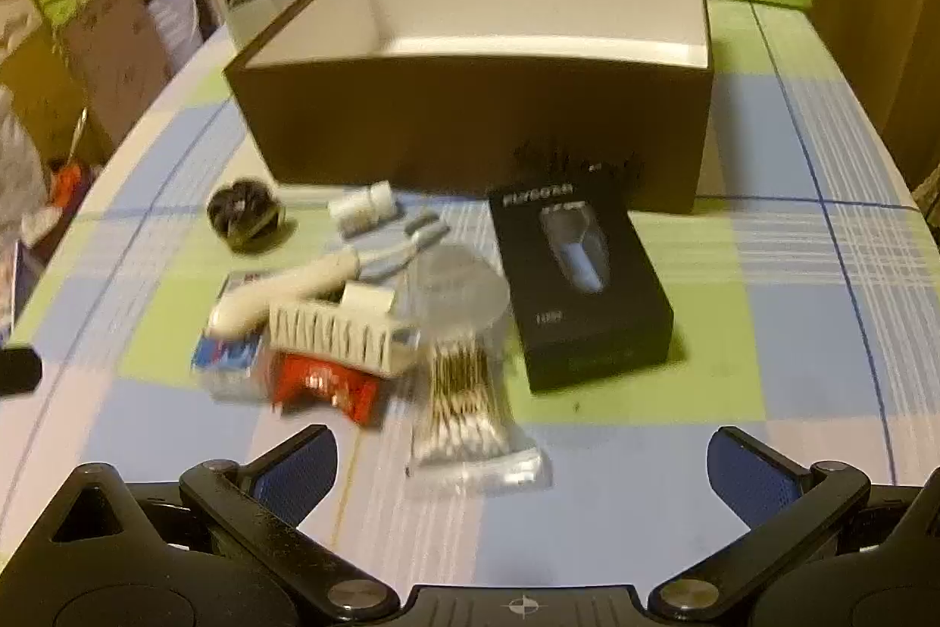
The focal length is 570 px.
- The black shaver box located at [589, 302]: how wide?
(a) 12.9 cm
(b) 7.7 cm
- b
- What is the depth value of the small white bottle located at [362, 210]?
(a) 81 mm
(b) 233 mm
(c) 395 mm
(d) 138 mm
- c
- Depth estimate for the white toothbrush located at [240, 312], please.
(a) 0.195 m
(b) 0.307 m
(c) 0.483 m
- b
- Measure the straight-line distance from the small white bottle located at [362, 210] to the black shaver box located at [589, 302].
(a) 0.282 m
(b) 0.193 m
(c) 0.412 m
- b
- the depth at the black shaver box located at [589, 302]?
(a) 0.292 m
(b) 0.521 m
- a
